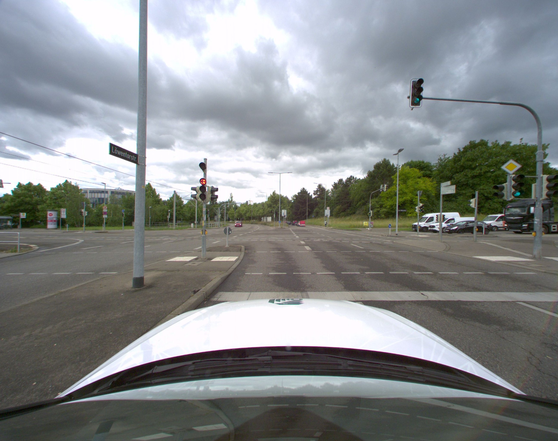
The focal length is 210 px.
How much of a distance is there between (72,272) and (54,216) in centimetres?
5748

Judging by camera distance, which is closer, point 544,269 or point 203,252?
point 544,269

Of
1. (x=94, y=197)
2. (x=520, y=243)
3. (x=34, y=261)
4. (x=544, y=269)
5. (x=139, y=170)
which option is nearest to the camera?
(x=139, y=170)

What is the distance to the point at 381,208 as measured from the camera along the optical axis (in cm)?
4837

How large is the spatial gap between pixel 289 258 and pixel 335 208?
70638 millimetres

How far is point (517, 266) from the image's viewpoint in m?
6.66

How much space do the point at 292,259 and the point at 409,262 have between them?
4.23m

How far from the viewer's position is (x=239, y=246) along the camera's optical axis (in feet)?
36.9

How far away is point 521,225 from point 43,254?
3858 centimetres

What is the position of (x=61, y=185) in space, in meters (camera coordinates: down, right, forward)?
(-8.55, -57.22, 53.83)

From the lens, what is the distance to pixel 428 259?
793cm

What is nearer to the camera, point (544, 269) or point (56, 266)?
point (544, 269)

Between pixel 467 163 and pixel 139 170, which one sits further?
pixel 467 163

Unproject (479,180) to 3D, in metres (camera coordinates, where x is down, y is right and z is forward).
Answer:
(-7.66, 39.43, 41.91)

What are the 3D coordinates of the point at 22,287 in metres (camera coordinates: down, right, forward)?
(1.58, -6.07, 4.87)

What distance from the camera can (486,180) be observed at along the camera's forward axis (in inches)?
1627

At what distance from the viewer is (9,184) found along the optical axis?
25509mm

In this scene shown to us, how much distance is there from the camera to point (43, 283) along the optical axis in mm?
5250

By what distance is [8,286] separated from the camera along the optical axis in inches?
195

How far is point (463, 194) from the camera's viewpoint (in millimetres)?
43855

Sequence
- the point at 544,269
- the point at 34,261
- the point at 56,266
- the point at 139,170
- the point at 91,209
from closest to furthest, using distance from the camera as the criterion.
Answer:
the point at 139,170, the point at 544,269, the point at 56,266, the point at 34,261, the point at 91,209

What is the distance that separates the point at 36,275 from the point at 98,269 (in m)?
1.39

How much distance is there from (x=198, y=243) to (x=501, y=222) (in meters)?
37.5
